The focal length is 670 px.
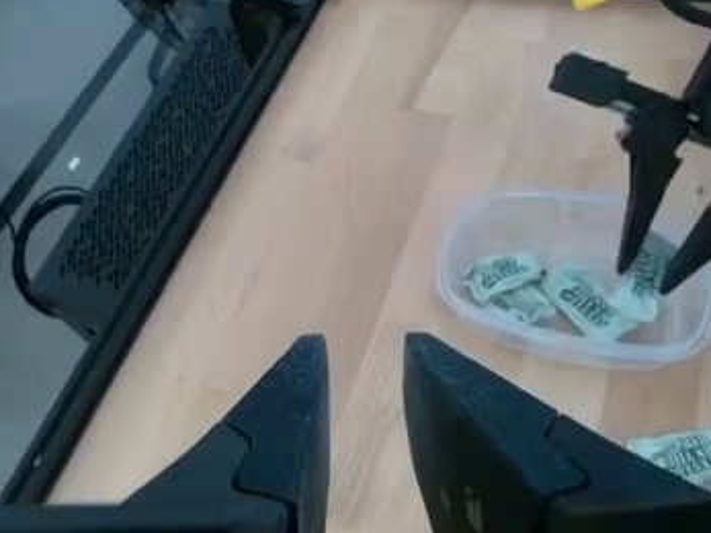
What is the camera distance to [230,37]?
106.9 centimetres

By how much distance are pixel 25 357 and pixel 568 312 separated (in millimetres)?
1378

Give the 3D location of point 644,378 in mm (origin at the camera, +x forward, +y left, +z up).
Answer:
(398, -165, -64)

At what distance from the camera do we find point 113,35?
6.725ft

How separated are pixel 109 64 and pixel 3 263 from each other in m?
0.727

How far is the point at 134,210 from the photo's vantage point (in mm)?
884

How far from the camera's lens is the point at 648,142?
0.339 meters

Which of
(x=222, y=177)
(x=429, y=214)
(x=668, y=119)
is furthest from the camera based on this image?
(x=222, y=177)

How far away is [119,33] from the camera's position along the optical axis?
6.733 ft

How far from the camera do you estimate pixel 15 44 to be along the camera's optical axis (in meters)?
2.124

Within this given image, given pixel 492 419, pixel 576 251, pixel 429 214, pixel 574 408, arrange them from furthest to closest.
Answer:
pixel 429 214 → pixel 576 251 → pixel 574 408 → pixel 492 419

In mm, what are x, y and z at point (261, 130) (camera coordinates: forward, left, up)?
(549, 80, 114)

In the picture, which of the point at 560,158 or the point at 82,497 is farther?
the point at 560,158

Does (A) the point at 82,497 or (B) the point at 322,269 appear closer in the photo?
(A) the point at 82,497

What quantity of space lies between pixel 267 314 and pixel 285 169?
129 millimetres

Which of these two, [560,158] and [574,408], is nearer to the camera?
[574,408]

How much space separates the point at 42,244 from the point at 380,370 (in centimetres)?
118.6

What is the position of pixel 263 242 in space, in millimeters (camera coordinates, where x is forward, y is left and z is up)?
(489, 69, 18)

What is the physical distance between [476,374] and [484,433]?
18 mm

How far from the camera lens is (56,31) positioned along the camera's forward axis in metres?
2.121

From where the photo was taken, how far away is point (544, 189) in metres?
0.477

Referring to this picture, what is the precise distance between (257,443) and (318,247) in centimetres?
41.4

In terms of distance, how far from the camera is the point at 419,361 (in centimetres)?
9.5
